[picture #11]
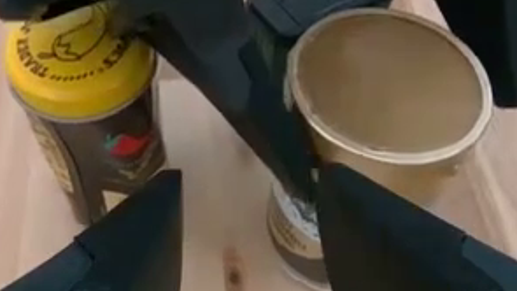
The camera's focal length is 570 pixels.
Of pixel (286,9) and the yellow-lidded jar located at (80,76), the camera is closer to the yellow-lidded jar located at (80,76).
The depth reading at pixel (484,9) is 7 inches.
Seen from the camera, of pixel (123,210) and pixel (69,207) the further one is pixel (69,207).
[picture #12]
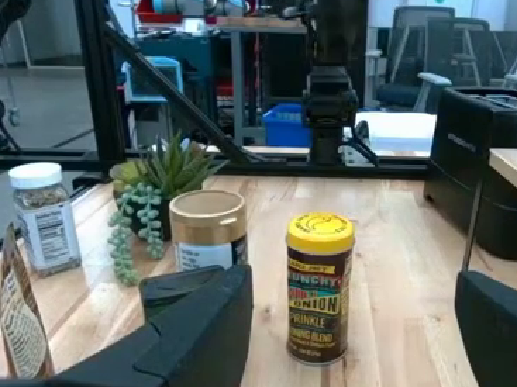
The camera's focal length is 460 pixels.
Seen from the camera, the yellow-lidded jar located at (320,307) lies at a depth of 13 inches.
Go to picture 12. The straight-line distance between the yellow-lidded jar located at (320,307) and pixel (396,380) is 3 inches.
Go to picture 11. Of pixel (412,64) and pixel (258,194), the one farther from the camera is pixel (258,194).
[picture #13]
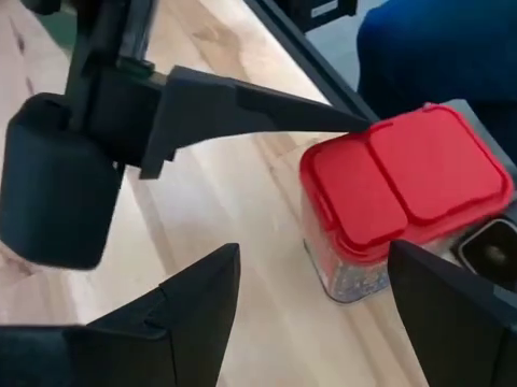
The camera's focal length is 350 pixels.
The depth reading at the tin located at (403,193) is 4 inches.
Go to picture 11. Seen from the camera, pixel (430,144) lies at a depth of 6 inches.
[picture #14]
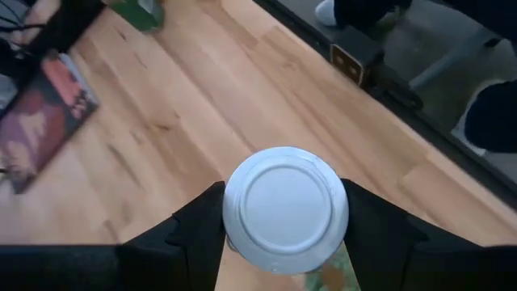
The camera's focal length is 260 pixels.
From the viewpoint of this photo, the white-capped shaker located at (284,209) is 3 inches away.
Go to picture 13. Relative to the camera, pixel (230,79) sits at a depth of 4 inches.
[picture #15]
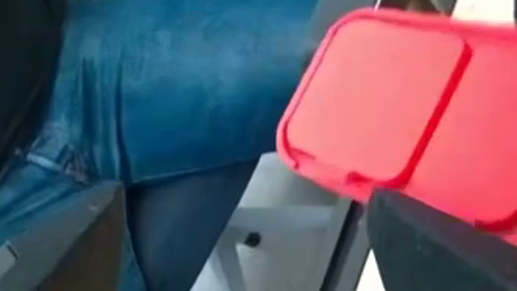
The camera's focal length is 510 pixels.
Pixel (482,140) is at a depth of 4 inches.
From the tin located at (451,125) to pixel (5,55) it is 22 inches.
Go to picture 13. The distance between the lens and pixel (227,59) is 10 inches.
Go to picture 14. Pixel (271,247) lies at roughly 3 inches from the camera.
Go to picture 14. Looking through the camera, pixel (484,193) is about 9 inches away.
